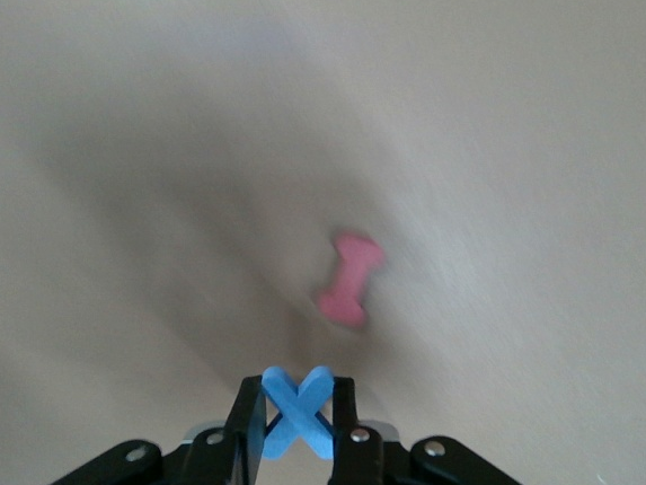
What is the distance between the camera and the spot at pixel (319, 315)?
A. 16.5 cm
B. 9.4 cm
A.
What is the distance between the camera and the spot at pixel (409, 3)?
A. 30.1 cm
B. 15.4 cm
B.
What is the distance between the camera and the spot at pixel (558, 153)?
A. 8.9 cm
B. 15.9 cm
B.
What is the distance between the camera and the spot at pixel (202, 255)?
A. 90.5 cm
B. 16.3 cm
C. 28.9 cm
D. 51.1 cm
B.
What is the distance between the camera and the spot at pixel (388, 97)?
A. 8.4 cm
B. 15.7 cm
B.
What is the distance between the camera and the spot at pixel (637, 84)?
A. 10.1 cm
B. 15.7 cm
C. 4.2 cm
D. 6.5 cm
B.
